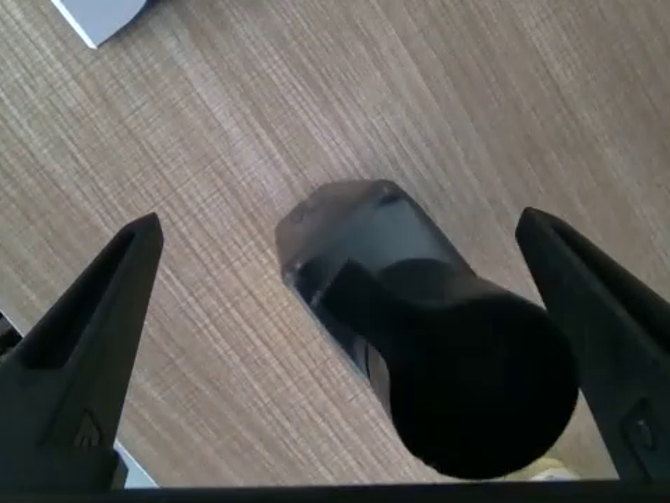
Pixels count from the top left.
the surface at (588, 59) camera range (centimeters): 21
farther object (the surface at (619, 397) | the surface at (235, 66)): surface at (235, 66)
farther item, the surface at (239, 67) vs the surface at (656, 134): surface at (656, 134)
